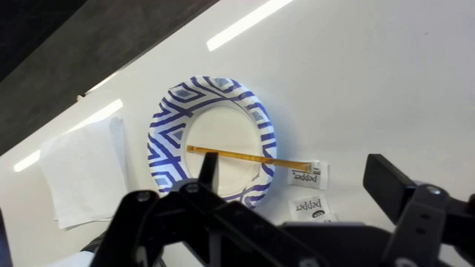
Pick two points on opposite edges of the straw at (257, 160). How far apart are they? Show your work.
Physical span ≈ 14.4 cm
Edges: (185, 150), (312, 168)
Span in the image = √((312 - 185)² + (168 - 150)²) = 128 px
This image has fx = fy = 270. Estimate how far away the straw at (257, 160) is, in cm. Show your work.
Distance from the camera = focal length · physical span / span in the image = 270 · 14.4 / 128 = 30.4 cm
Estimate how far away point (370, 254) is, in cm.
8.2
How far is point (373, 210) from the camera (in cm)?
23.8
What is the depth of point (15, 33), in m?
2.007
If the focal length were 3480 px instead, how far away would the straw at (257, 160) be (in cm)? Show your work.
Distance from the camera = focal length · physical span / span in the image = 3480 · 14.4 / 128 = 391.5 cm
